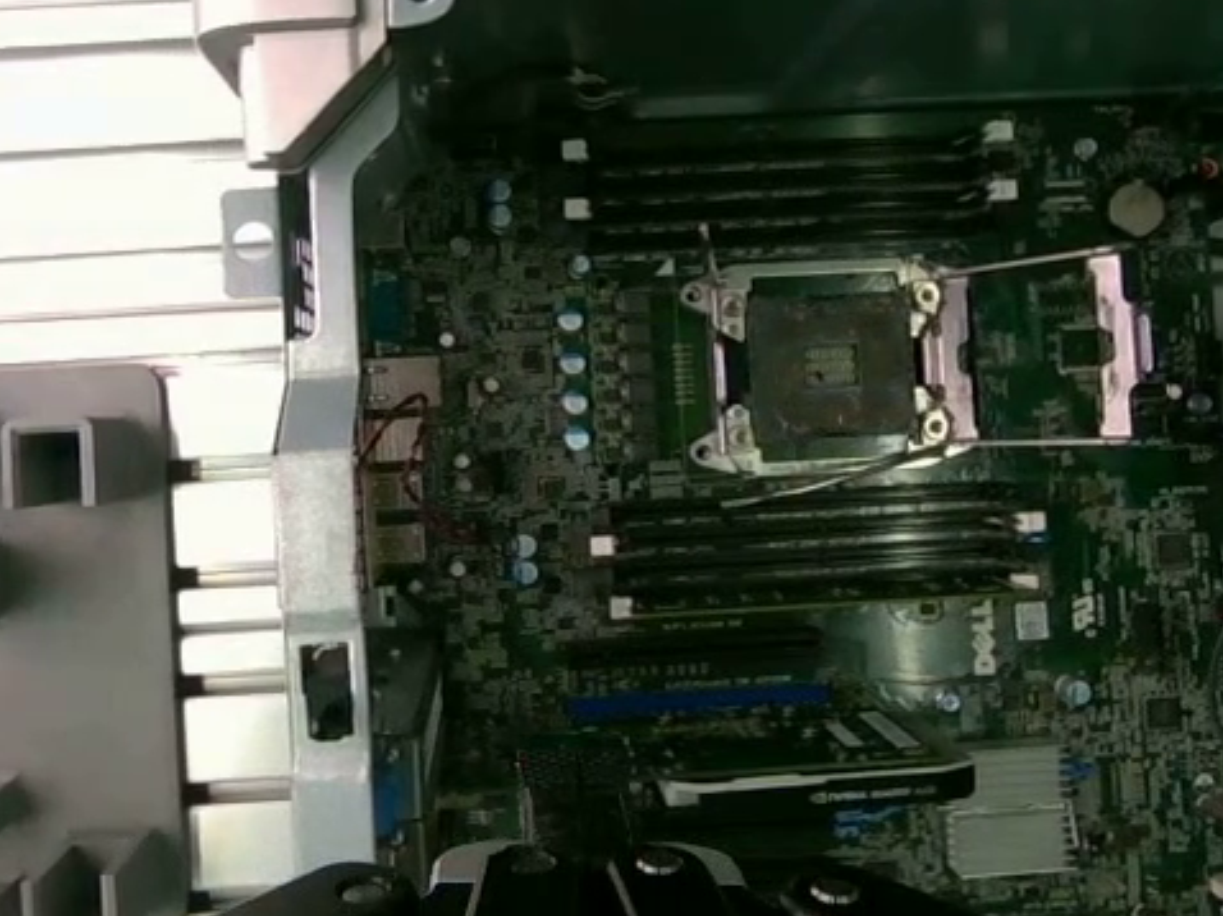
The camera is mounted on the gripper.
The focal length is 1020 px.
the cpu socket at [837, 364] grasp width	8 centimetres.
